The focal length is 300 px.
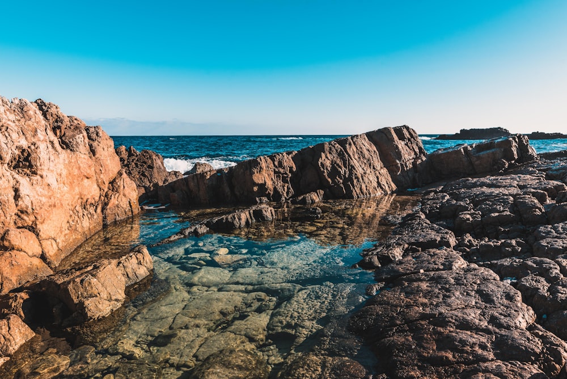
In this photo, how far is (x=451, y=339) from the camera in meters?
4.76

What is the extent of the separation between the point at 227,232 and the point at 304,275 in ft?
16.8

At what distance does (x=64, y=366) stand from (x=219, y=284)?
11.8ft

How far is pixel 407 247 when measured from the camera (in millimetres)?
9148

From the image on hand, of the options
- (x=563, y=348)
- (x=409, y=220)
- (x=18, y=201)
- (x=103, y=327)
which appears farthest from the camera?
(x=409, y=220)

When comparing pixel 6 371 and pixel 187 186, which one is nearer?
pixel 6 371

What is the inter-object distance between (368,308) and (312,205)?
10807 millimetres

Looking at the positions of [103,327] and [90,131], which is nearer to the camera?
[103,327]

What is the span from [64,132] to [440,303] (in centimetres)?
1385

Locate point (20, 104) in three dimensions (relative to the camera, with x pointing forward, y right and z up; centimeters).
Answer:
(982, -872, 283)

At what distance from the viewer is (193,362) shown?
5148 mm

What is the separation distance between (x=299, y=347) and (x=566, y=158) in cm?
2475

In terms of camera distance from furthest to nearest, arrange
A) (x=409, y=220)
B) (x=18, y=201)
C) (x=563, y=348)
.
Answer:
(x=409, y=220), (x=18, y=201), (x=563, y=348)

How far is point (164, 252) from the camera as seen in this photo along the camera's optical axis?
33.4 ft

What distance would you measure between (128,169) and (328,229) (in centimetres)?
1467

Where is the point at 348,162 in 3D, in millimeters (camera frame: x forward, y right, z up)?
(19219, 4251, 1748)

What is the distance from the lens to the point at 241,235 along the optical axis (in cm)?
1207

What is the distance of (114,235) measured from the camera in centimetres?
1173

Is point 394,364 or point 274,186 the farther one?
point 274,186

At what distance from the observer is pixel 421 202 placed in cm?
1540

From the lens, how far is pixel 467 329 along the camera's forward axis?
4941 mm

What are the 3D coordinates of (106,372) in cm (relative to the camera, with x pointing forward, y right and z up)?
(492, -294, -304)

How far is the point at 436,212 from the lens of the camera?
1247cm
